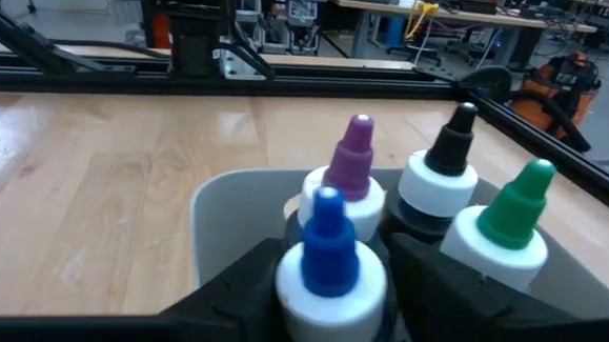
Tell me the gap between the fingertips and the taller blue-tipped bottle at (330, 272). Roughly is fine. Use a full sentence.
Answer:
Measured at the fingertips, my distance to the taller blue-tipped bottle at (330, 272) is 3 centimeters.
